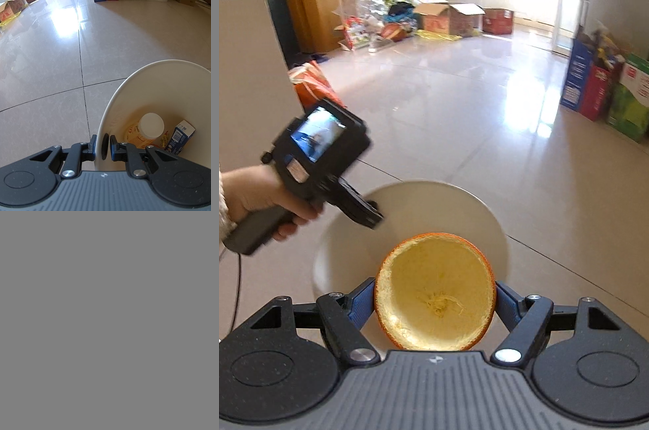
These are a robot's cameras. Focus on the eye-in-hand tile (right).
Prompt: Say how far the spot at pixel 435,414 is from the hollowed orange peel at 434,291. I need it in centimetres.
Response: My estimate is 9.1 centimetres.

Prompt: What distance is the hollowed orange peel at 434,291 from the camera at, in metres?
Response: Roughly 0.127 metres from the viewpoint.

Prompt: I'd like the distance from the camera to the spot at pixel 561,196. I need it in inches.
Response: It's roughly 24.7 inches from the lens.

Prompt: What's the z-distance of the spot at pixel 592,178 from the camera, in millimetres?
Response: I'd estimate 660 millimetres.

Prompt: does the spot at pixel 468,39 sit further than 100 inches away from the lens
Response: Nope

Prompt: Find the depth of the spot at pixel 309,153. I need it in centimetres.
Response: That's 17.2 centimetres.

